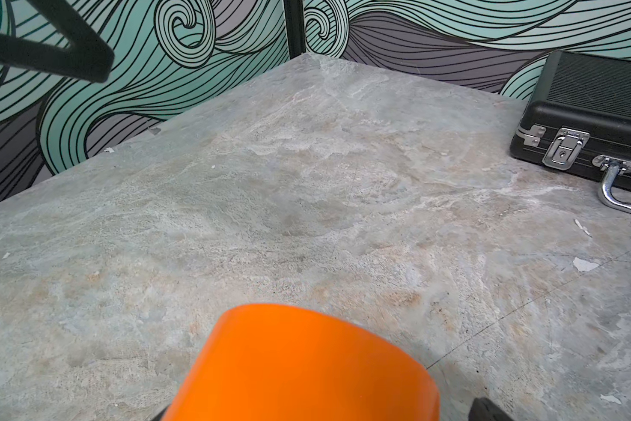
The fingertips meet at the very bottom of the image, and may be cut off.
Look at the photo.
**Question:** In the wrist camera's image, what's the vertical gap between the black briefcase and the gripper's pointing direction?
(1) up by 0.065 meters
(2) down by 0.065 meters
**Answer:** 1

